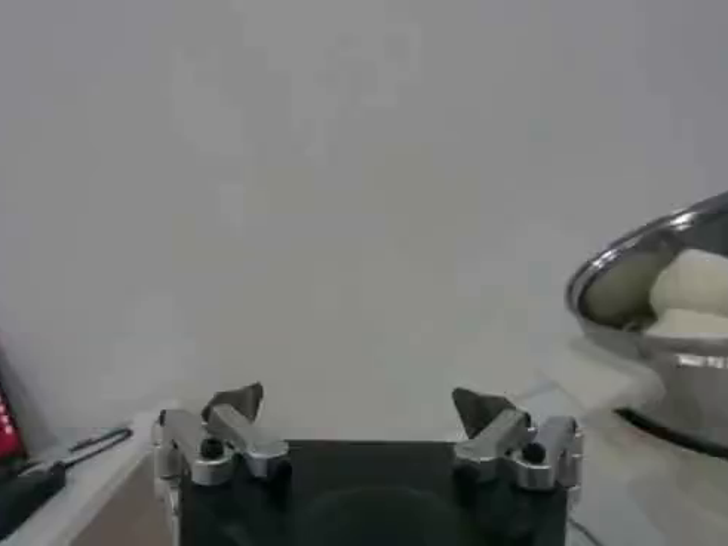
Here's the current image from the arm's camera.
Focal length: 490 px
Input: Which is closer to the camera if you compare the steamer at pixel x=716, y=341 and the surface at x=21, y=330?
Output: The steamer at pixel x=716, y=341
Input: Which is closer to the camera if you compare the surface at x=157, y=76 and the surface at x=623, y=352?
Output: The surface at x=623, y=352
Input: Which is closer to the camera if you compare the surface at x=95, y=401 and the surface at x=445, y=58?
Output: The surface at x=445, y=58
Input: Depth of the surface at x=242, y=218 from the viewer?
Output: Approximately 0.668 metres
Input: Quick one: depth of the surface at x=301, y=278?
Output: Approximately 0.682 metres
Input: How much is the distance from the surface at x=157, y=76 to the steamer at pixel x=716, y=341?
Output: Approximately 0.662 metres
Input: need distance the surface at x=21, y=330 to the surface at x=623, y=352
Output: Approximately 0.784 metres
